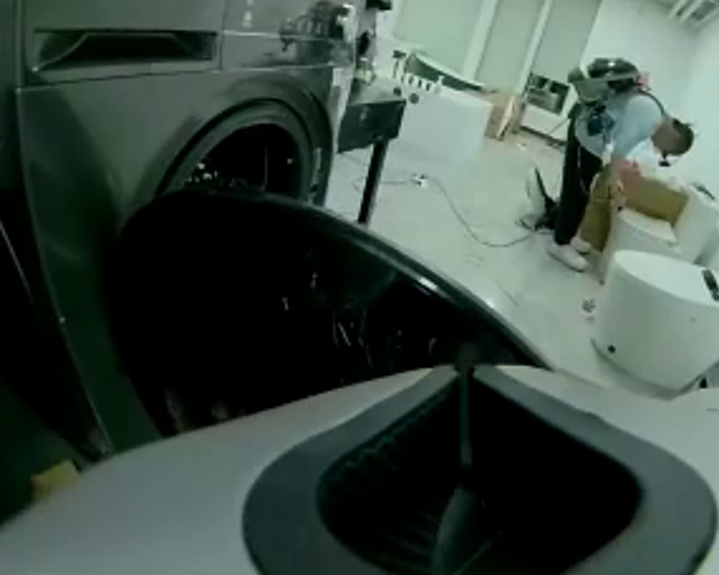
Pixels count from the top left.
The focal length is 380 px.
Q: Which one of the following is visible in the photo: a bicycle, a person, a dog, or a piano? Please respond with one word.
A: Person
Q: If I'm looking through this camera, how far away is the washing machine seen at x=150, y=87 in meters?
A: 0.32
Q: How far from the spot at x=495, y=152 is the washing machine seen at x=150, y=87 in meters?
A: 4.25
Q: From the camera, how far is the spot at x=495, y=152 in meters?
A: 3.95
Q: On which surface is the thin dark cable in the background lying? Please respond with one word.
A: Floor
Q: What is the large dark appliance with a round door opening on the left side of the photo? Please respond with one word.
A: Washer
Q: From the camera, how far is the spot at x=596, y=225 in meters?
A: 2.17
